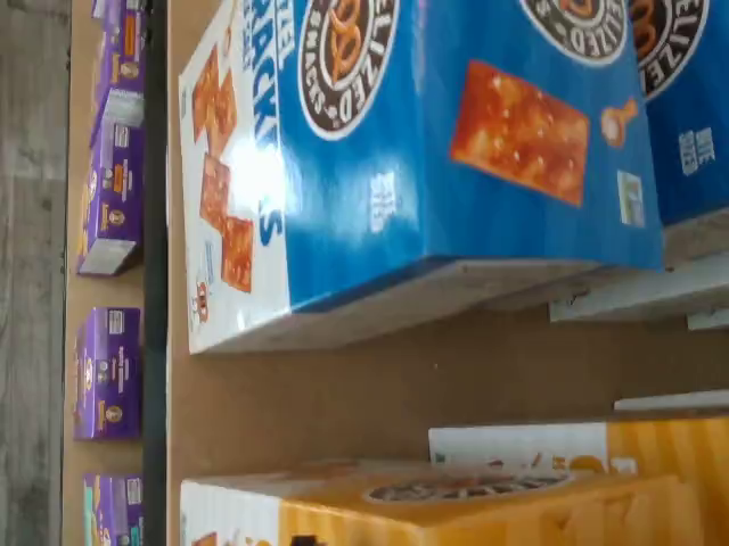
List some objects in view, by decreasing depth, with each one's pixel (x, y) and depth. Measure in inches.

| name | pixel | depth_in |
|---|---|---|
| purple box | [119, 88] | 31.4 |
| purple box | [112, 195] | 30.1 |
| purple box | [106, 348] | 28.7 |
| purple box | [113, 515] | 27.8 |
| blue snack box | [678, 42] | 9.3 |
| yellow snack box | [694, 449] | 8.9 |
| blue snack box | [354, 170] | 6.9 |

